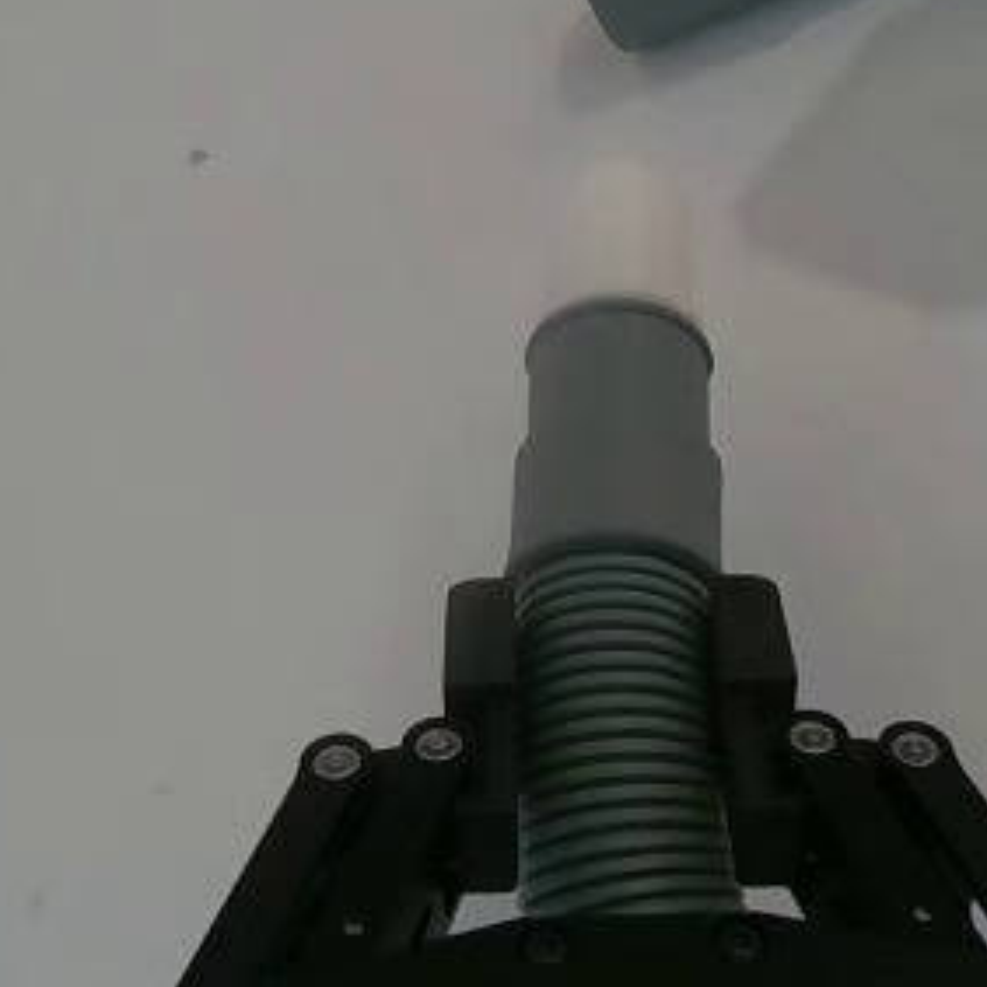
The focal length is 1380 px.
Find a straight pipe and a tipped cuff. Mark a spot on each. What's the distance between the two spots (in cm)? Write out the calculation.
Straight pipe: pixel (614, 792), depth ≈ 14.2 cm
Tipped cuff: pixel (614, 442), depth ≈ 17.0 cm
Offset across the image ≈ 3.7 cm
Depth offset = 17.0 - 14.2 = 2.8 cm
Straight-line distance = √(offset across the image² + depth offset²) = √(3.7² + 2.8²) = 4.6 cm
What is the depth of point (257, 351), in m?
0.311
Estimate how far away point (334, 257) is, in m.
0.314
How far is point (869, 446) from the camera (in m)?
0.237
